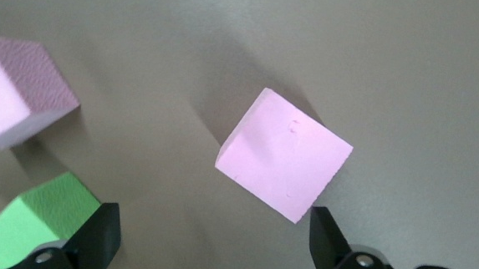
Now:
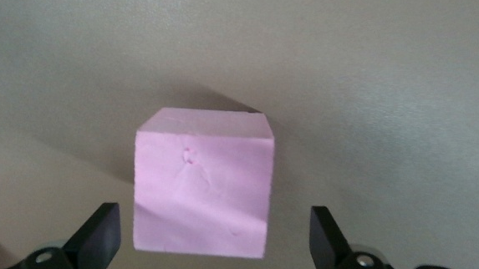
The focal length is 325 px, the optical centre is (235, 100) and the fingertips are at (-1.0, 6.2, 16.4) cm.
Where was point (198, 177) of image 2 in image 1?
[290, 143]
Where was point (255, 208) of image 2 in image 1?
[313, 185]
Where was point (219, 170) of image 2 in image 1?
[306, 146]
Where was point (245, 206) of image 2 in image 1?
[306, 180]
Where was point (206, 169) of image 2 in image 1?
[298, 141]
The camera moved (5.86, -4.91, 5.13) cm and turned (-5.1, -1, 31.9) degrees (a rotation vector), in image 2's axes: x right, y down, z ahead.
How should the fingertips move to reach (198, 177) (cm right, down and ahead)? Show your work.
In image 1: (290, 143)
Lens distortion: small
With the camera's turn undone = (290, 143) rotated by (5.1, 1, -31.9) degrees = (302, 78)
Parallax in x = 302 - 198 = 104 px
Pixels from centre = 302 - 235 = 67 px
Depth = (focal length * move right - pixels from centre * move ahead) / parallax = (325 * 5.86 - 67 * 5.13) / 104 = (1904.5 - 343.71) / 104 = 1560.79 / 104 = 15.0 cm
Right of the camera = (x - centre x) * depth / focal length = (198 - 235) * 15.0 / 325 = -1.7 cm
Down from the camera = (y - centre y) * depth / focal length = (177 - 100) * 15.0 / 325 = 3.6 cm
Offset = (right, down, depth) - fingertips = (-1.7, 3.6, 15.0) - (-1.0, 6.2, 16.4) = (-0.7, -2.6, -1.4) cm
Between the fingers? no
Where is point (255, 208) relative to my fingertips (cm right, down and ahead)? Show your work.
In image 1: (313, 185)
Lens distortion: small
With the camera's turn undone = (313, 185) rotated by (5.1, 1, -31.9) degrees = (343, 102)
Parallax in y = 102 - 208 = -106 px
Pixels from centre = 102 - 100 = 2 px
Depth = (focal length * move down - pixels from centre * move ahead) / parallax = (325 * (-4.91) - 2 * 5.13) / (-106) = (-1595.75 - 10.26) / (-106) = -1606.01 / (-106) = 15.2 cm
Right of the camera = (x - centre x) * depth / focal length = (255 - 235) * 15.2 / 325 = 0.9 cm
Down from the camera = (y - centre y) * depth / focal length = (208 - 100) * 15.2 / 325 = 5.1 cm
Offset = (right, down, depth) - fingertips = (0.9, 5.1, 15.2) - (-1.0, 6.2, 16.4) = (1.9, -1.1, -1.2) cm
Between the fingers? maybe
